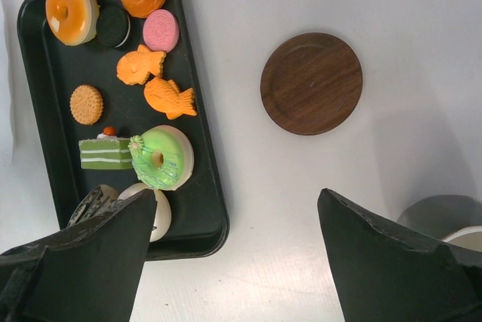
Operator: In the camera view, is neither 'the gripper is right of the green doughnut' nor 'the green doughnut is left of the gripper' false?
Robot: yes
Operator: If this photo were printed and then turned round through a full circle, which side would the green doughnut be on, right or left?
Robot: left
